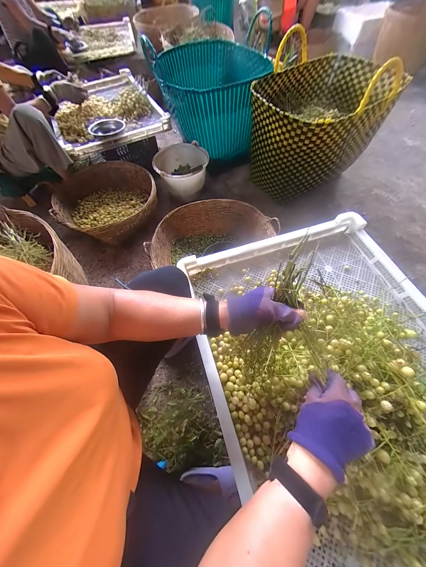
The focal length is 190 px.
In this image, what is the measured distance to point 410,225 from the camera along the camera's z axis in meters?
1.002

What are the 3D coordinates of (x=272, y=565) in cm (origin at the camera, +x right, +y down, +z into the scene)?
(5.8, 27.7, 18.4)

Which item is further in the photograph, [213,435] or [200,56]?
[200,56]

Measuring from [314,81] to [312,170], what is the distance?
560 mm

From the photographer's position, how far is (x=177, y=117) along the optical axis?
1.036 metres

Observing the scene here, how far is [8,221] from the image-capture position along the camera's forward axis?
0.662 metres

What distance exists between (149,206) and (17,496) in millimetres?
987

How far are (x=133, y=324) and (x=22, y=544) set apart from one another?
207mm

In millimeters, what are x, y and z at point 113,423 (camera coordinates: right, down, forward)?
(-125, 175, 234)

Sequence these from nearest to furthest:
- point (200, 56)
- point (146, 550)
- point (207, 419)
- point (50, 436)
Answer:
point (50, 436), point (146, 550), point (207, 419), point (200, 56)

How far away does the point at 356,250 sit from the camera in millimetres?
587

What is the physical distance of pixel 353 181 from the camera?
1.200m

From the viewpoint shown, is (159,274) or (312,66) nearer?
(159,274)

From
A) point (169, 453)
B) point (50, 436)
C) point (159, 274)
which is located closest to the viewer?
point (50, 436)

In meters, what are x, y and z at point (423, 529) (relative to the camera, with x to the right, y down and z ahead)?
(0.343, 0.402, 0.306)

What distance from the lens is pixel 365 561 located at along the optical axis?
313 mm

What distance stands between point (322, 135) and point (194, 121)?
646mm

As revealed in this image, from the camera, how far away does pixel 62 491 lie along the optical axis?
156mm

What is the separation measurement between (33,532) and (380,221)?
4.738 ft

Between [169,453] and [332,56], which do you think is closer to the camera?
[169,453]

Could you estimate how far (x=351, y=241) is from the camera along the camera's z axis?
600 millimetres

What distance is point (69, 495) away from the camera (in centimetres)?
16.0

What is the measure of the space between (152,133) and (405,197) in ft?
4.878
